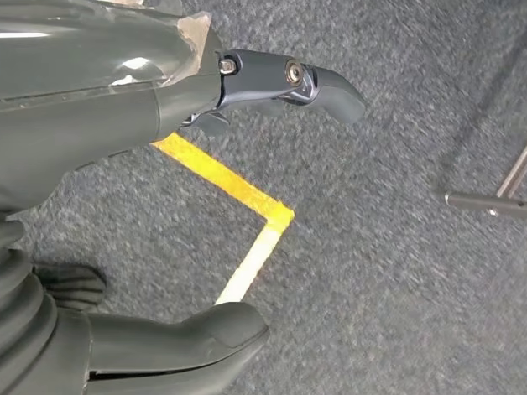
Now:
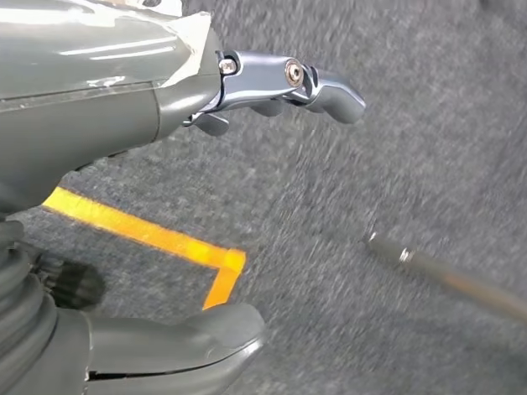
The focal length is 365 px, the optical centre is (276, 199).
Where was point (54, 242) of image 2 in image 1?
[55, 247]
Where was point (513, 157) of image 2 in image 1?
[504, 45]
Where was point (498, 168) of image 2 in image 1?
[489, 61]
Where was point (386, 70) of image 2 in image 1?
out of view
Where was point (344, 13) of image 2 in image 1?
out of view
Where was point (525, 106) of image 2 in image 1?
out of view
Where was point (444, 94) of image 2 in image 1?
out of view
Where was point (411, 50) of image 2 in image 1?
out of view
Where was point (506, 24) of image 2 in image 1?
out of view
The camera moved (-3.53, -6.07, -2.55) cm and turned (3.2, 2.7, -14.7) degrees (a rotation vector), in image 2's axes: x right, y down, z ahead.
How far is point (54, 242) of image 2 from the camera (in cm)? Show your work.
Same point in image 1: (55, 247)
Lens distortion: small
With the camera's turn undone = (55, 247) rotated by (-3.2, -2.7, 14.7) degrees = (22, 207)
Shift in y = 207 - 242 = -35 px
Pixels from centre = 207 - 199 = 8 px
Depth = (focal length * move down - pixels from centre * move ahead) / shift = (365 * (-6.07) - 8 * (-2.55)) / (-35) = (-2215.55 - (-20.4)) / (-35) = -2195.15 / (-35) = 62.7 cm
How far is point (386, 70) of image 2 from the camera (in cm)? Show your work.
Same point in image 1: out of view, so can't triangulate
Depth by eye ~ 71.9 cm
